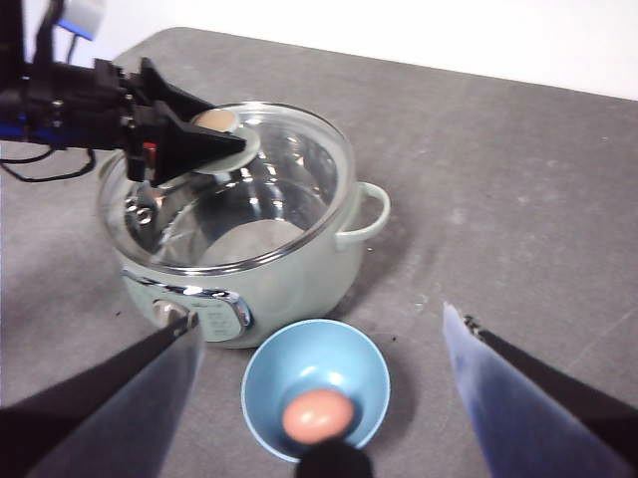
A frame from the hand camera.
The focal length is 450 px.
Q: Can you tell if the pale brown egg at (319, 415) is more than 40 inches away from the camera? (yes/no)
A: No
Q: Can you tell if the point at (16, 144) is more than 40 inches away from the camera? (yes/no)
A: No
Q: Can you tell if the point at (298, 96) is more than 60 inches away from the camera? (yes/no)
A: No
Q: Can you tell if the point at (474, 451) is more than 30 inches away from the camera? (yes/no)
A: No
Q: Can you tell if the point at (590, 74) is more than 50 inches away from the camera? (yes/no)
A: No
